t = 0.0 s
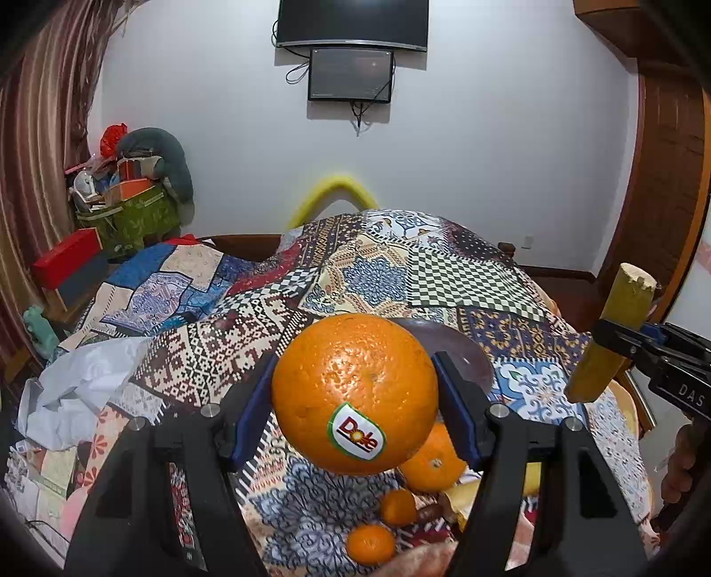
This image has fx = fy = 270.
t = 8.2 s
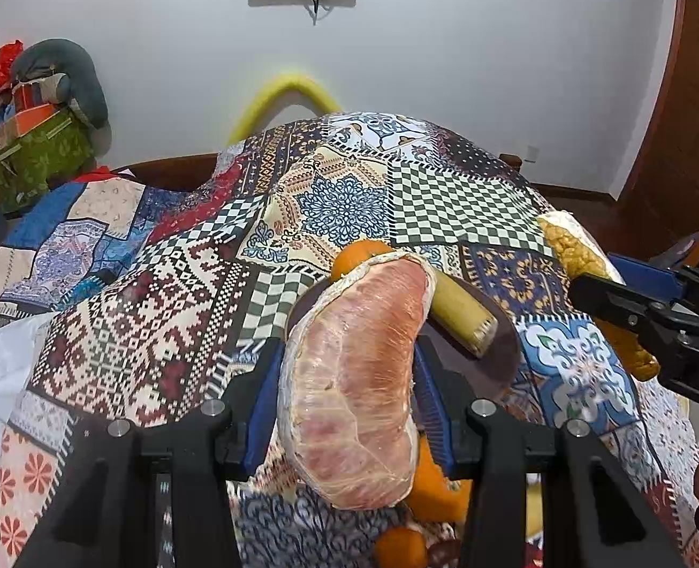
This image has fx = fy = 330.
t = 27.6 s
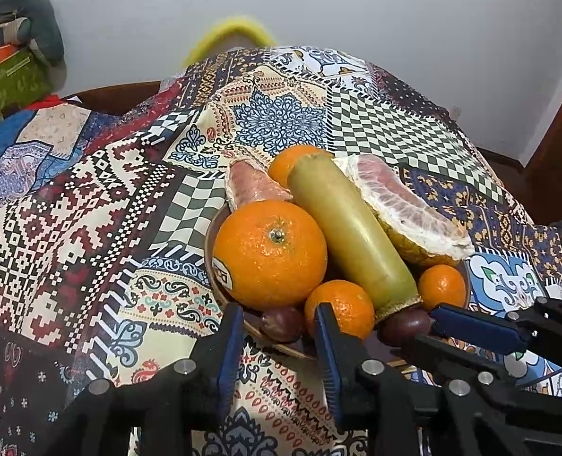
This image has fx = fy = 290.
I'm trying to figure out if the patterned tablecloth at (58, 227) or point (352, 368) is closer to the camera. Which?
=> point (352, 368)
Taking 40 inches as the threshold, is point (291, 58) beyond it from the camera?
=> no
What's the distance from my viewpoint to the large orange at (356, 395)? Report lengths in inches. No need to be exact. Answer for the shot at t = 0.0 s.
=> 3 inches
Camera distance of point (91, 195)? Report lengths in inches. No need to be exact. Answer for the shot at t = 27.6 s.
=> 7 inches
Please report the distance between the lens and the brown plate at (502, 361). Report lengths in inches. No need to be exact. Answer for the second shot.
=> 9 inches
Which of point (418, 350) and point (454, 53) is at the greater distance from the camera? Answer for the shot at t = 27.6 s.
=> point (454, 53)
